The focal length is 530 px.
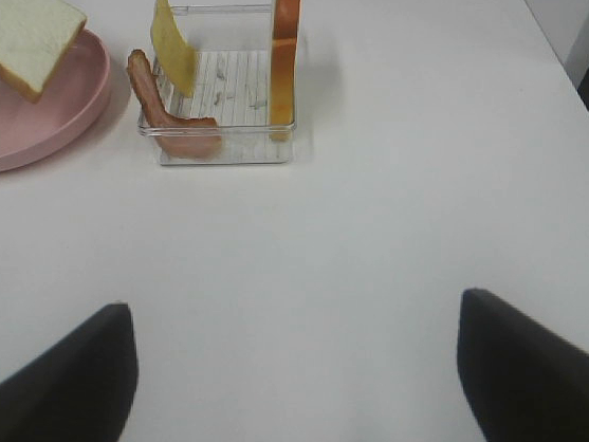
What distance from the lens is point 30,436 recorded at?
2.95 inches

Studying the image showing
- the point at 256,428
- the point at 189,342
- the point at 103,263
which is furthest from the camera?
the point at 103,263

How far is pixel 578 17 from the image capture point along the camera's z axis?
553 mm

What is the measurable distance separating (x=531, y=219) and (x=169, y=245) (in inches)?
11.43

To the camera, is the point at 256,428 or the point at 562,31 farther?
the point at 562,31

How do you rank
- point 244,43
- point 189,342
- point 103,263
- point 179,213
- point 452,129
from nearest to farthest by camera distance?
point 189,342, point 103,263, point 179,213, point 452,129, point 244,43

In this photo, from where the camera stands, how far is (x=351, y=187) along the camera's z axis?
454mm

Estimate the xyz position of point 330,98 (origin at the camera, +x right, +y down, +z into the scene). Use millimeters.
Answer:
(36, -123, 526)

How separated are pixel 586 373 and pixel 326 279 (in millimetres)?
316

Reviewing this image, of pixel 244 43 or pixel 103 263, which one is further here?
pixel 244 43

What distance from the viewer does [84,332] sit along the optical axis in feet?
0.332

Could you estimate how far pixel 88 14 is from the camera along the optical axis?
623 mm

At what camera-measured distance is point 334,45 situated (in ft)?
1.899

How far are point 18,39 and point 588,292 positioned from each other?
1.633ft

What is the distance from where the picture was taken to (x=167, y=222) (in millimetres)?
434

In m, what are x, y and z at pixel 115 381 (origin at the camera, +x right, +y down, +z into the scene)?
(-0.036, 0.032, 0.107)

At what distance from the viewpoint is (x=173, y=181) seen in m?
0.462

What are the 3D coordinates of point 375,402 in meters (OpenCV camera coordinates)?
(0.051, 0.114, 0.343)

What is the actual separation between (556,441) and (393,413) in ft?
0.882

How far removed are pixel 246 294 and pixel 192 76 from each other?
0.877ft

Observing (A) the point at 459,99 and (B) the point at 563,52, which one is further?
(B) the point at 563,52

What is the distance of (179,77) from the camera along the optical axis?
0.517m

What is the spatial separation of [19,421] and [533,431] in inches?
3.15
